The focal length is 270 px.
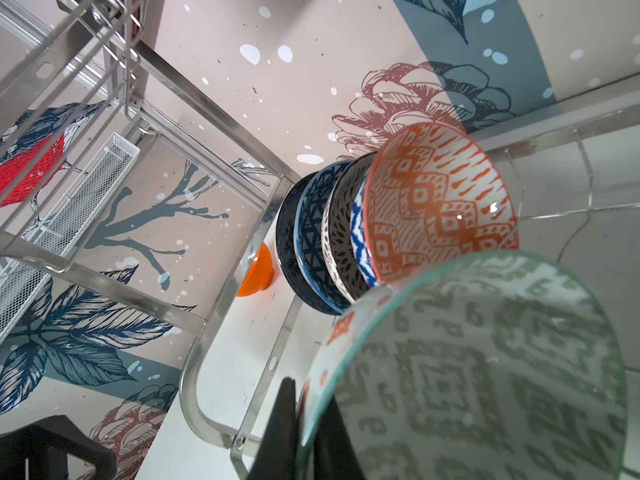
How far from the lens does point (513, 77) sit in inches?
11.45

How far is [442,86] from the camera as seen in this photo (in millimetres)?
328

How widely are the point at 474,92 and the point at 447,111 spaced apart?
3.6 centimetres

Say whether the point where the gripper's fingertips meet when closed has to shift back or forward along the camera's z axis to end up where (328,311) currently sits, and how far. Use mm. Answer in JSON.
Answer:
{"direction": "forward", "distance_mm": 110}

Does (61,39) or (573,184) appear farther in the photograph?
(573,184)

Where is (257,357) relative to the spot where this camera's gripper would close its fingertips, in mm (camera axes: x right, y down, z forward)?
(-93, 124, 328)

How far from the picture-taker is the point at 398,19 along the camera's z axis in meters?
0.291

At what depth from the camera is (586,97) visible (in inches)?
10.43

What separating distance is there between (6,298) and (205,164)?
17.76 inches

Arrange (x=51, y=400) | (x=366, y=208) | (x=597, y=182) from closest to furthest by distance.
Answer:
1. (x=366, y=208)
2. (x=597, y=182)
3. (x=51, y=400)

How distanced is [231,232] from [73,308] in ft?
1.206

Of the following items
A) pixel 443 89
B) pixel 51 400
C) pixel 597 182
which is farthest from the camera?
pixel 51 400

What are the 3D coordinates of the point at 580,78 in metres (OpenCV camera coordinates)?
(0.245, -0.144, 0.267)

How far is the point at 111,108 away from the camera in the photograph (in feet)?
1.896

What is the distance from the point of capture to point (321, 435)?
0.220 ft

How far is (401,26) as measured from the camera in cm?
29.5

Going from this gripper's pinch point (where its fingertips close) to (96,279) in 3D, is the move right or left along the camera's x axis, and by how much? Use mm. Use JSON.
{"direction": "left", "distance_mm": 149}

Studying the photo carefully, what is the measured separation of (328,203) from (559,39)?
270mm

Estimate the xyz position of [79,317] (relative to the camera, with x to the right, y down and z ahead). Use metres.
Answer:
(-0.509, 0.153, 0.540)

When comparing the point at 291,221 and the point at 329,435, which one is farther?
the point at 291,221

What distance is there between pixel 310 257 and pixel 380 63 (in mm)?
276

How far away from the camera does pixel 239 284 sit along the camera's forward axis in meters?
0.242

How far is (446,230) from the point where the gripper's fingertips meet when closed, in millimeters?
154

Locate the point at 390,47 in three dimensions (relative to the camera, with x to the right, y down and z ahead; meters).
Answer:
(0.081, -0.210, 0.316)

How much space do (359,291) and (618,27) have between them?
11.85 inches

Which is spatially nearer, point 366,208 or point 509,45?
point 366,208

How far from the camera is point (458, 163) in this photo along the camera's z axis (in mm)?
181
